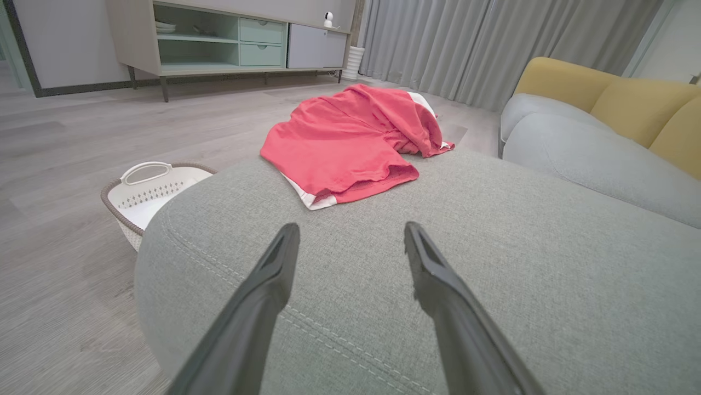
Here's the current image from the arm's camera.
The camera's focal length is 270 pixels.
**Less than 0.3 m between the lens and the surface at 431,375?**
yes

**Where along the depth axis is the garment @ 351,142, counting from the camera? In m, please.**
0.384 m

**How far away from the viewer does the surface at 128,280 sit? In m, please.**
0.564 m

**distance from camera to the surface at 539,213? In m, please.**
0.303 m

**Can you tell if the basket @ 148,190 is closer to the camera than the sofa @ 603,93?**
yes

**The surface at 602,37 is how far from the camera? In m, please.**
2.574 m

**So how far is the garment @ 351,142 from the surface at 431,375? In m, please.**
0.300 m

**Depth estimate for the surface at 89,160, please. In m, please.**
0.898 m

